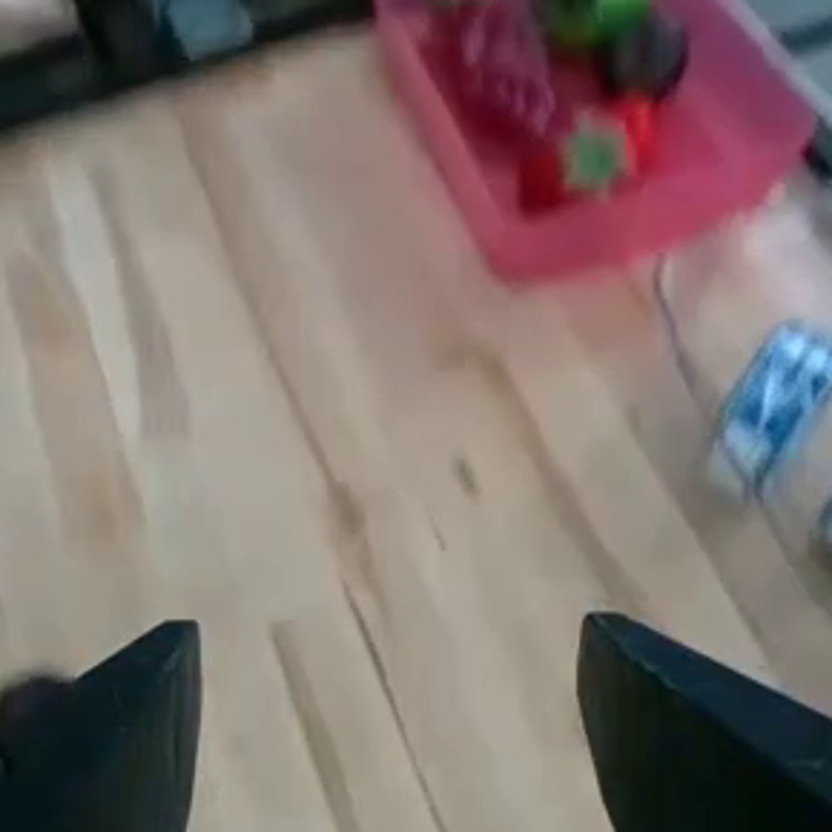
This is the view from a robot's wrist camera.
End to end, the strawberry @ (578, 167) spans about 6.2cm.
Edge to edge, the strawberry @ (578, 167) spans 4.2cm.
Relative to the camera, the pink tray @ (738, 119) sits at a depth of 56.1cm.
